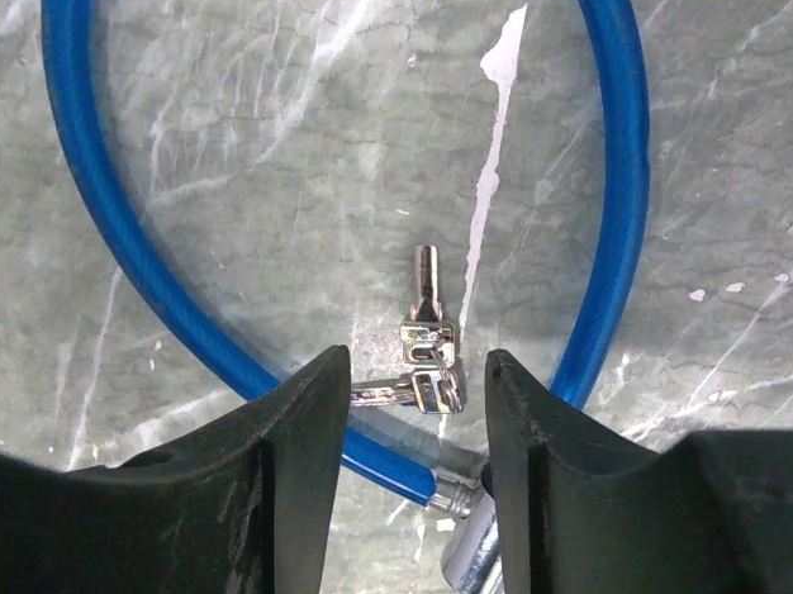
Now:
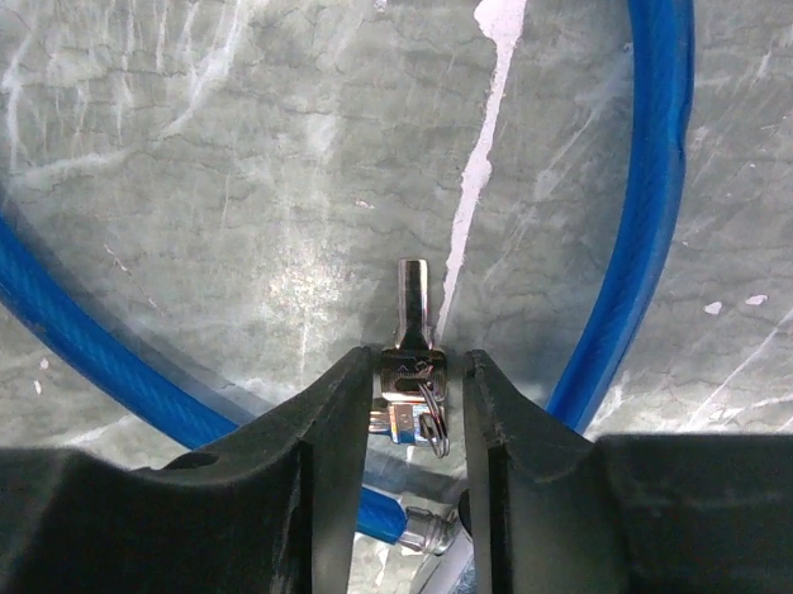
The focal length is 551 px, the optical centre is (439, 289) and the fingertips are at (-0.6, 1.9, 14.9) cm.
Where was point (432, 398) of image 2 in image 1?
[443, 365]
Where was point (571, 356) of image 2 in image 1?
[570, 339]
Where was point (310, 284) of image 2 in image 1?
[360, 277]
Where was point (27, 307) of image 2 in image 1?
[155, 297]
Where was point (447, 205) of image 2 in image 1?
[466, 210]
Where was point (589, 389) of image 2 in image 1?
[584, 369]
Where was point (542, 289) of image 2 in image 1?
[546, 279]
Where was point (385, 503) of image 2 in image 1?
[419, 469]
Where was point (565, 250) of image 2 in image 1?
[563, 245]
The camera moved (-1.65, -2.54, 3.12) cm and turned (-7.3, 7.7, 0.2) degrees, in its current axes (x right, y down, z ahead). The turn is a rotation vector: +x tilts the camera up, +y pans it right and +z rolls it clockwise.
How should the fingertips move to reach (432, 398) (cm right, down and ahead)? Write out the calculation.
Same point in image 1: (443, 365)
Lens distortion: small
With the camera's turn undone = (443, 365) rotated by (7.3, -7.7, -0.2) degrees = (369, 295)
Disparity in y = 295 − 398 = -103 px
Pixels from centre = 295 − 289 = 6 px
Depth = (focal length × move down − pixels from centre × move ahead) ÷ disparity = (551 × (-2.54) − 6 × 3.12) ÷ (-103) = (-1399.54 − 18.72) ÷ (-103) = -1418.26 ÷ (-103) = 13.8 cm
Right of the camera = (x − centre x) × depth ÷ focal length = (432 − 439) × 13.8 ÷ 551 = -0.2 cm
Down from the camera = (y − centre y) × depth ÷ focal length = (398 − 289) × 13.8 ÷ 551 = 2.7 cm
Offset = (right, down, depth) − fingertips = (-0.2, 2.7, 13.8) − (-0.6, 1.9, 14.9) = (0.4, 0.8, -1.1) cm
Between the fingers? yes
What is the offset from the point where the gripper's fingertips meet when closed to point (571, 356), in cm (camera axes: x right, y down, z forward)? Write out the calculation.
Same point in image 1: (570, 339)
Lens distortion: small
With the camera's turn undone = (570, 339) rotated by (7.3, -7.7, -0.2) degrees = (493, 268)
Disparity in y = 268 − 356 = -88 px
Pixels from centre = 268 − 289 = -21 px
Depth = (focal length × move down − pixels from centre × move ahead) ÷ disparity = (551 × (-2.54) − (-21) × 3.12) ÷ (-88) = (-1399.54 − (-65.52)) ÷ (-88) = -1334.02 ÷ (-88) = 15.2 cm
Right of the camera = (x − centre x) × depth ÷ focal length = (571 − 439) × 15.2 ÷ 551 = 3.6 cm
Down from the camera = (y − centre y) × depth ÷ focal length = (356 − 289) × 15.2 ÷ 551 = 1.8 cm
Offset = (right, down, depth) − fingertips = (3.6, 1.8, 15.2) − (-0.6, 1.9, 14.9) = (4.2, -0.1, 0.3) cm
Between the fingers? maybe
